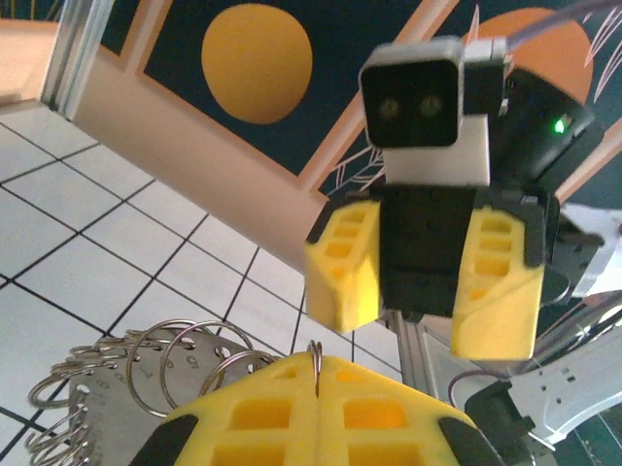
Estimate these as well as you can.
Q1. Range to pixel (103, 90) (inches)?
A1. Pixel (103, 90) sits 25.5 in from the camera.

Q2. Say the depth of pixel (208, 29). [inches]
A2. The camera is separated from pixel (208, 29) by 23.2 in.

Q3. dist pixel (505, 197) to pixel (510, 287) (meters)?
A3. The estimated distance from pixel (510, 287) to pixel (505, 197) is 0.057 m.

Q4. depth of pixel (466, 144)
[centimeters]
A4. The distance from the camera to pixel (466, 144) is 17.8 cm.

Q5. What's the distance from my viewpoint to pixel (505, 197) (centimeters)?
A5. From the viewpoint of this photo, pixel (505, 197) is 16.5 cm away.

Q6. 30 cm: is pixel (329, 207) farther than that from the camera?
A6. no

